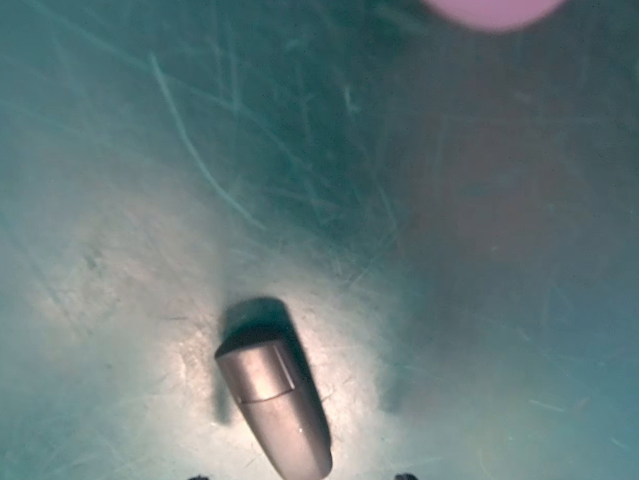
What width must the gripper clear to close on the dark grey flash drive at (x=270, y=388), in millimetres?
approx. 20mm

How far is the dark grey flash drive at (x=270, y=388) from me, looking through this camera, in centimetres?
approx. 8.9cm

